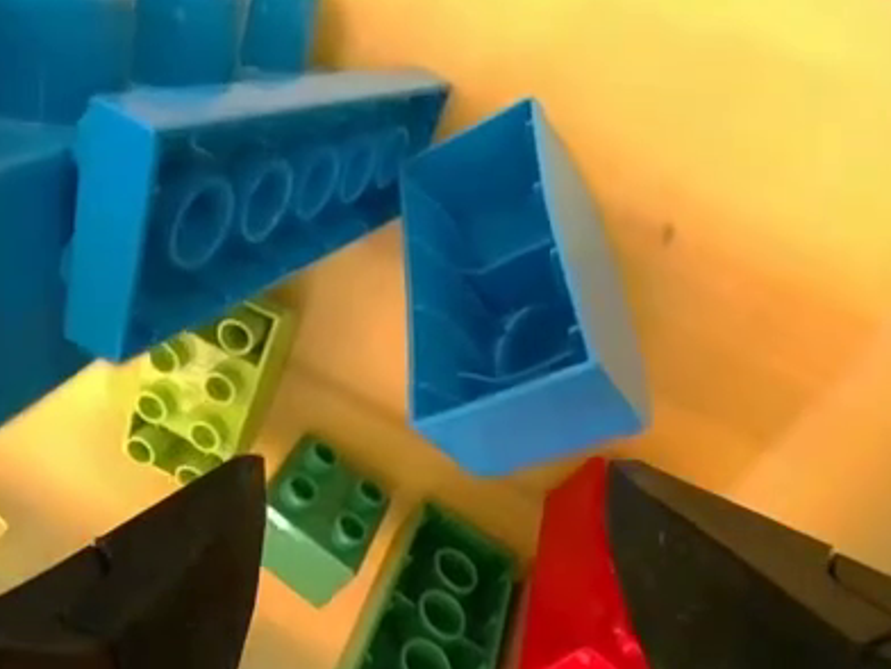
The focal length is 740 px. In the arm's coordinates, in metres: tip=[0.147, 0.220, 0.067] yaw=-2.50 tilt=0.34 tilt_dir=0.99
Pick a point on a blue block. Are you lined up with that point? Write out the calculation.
Blue block: pixel (537, 287)
Going straight down, the gripper lands at: (459, 441)
Offset right in the picture ≈ 0.006 m
Offset up in the picture ≈ 0.015 m
Picture right, in the arm's axes = (cos(yaw), sin(yaw)) = (cos(-2.50), sin(-2.50)) = (-0.801, -0.598)
Picture up, in the arm's axes = (-sin(yaw), cos(yaw)) = (0.598, -0.801)
Move = offset right × picture right + offset up × picture up = 0.006 × (-0.801, -0.598) + 0.015 × (0.598, -0.801) = (0.004, -0.016) m
New position = tip + move = (0.147, 0.220) + (0.004, -0.016) = (0.151, 0.204) m
Length of the move = √(0.004² + (-0.016)²) = 0.016 m
Lined up (within 0.02 m)? 0.016 < 0.02, so yes
